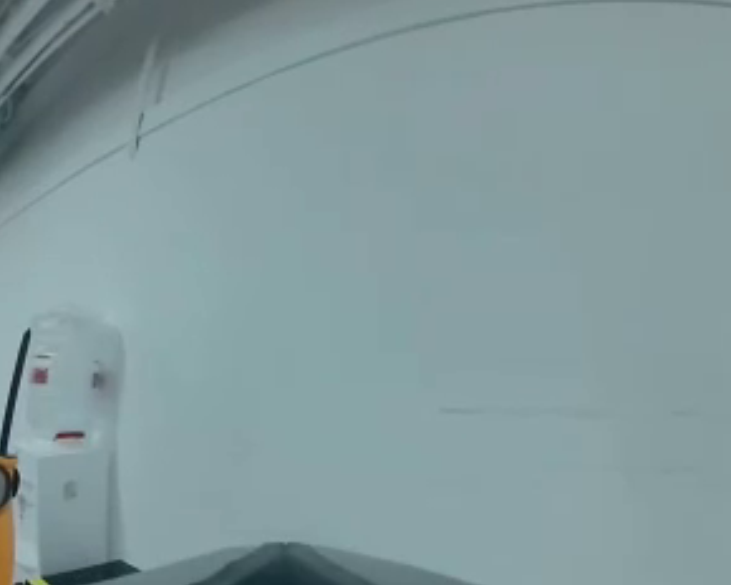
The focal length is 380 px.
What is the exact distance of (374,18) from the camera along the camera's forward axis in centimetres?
110.4

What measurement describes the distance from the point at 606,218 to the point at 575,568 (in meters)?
0.708

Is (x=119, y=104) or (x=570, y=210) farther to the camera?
(x=119, y=104)

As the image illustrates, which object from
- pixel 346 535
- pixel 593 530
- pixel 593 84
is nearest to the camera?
pixel 593 530

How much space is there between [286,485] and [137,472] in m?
0.569

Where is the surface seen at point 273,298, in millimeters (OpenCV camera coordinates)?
(-237, 13, 972)

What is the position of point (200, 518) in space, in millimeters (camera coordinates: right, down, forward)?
(-451, 629, 880)

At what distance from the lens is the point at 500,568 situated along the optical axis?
648 mm

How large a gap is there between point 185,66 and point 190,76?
0.091 meters

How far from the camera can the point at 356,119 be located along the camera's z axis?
1027 millimetres

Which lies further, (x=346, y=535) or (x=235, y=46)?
(x=235, y=46)

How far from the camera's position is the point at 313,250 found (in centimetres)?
96.8

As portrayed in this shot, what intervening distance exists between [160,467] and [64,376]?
432 millimetres

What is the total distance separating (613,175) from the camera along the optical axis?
78.4cm

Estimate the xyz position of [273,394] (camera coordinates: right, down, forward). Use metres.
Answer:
(-0.227, 0.254, 0.904)

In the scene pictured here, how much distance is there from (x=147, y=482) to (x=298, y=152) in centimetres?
110.8

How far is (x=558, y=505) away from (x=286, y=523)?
24.27 inches

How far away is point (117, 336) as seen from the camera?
1.147 metres

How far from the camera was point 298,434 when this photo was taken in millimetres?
856

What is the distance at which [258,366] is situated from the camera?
0.937m

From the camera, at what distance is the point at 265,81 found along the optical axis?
118.8 cm

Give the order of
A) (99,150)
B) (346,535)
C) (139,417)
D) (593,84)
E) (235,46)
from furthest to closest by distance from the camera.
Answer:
(99,150)
(235,46)
(139,417)
(593,84)
(346,535)

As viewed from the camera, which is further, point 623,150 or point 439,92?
point 439,92
